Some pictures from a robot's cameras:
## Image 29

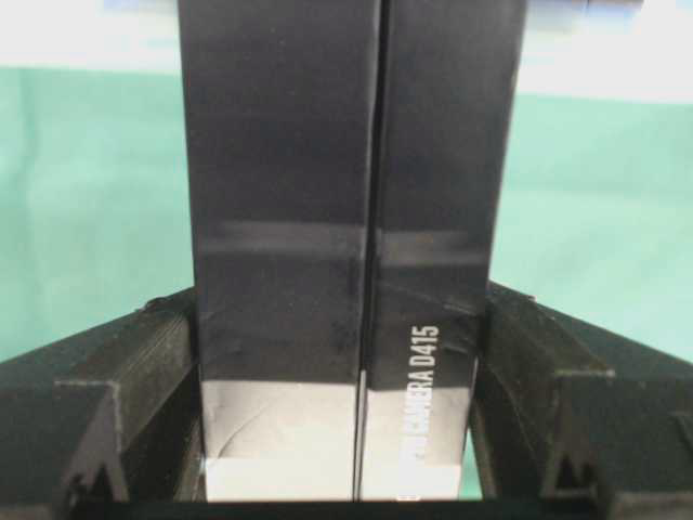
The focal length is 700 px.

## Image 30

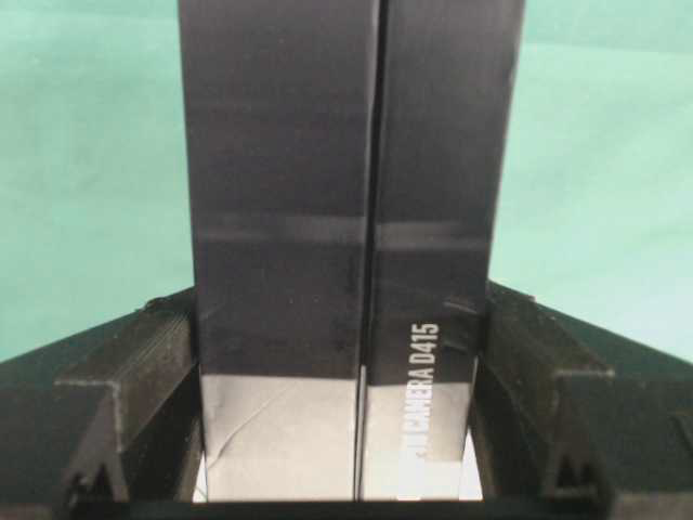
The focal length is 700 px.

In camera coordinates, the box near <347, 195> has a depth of 114mm.
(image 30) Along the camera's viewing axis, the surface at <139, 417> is 103mm out.
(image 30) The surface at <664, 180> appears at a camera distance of 371mm.
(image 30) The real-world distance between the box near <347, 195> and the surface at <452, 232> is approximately 19mm.
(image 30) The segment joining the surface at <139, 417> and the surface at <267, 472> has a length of 44mm.
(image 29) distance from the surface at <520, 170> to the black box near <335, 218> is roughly 321mm
